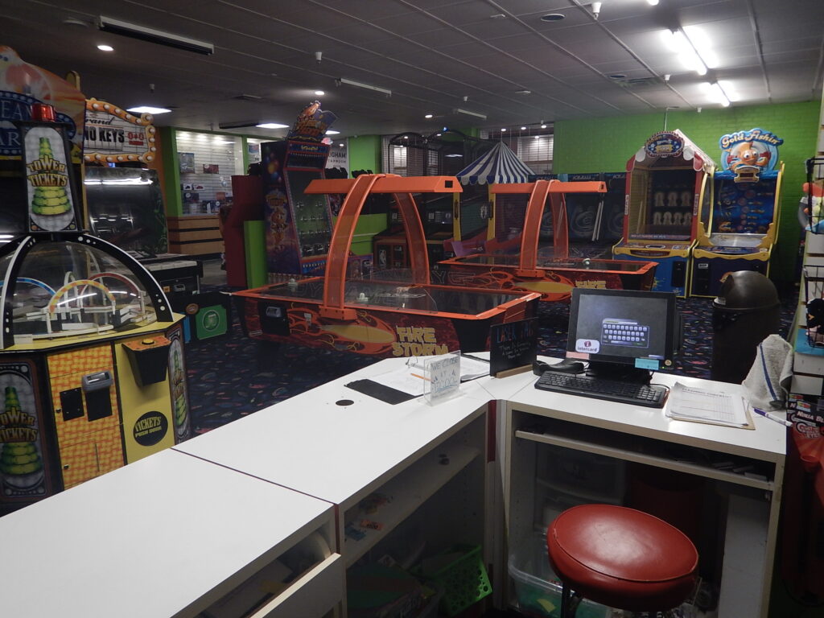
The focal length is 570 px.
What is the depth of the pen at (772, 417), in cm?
188.4
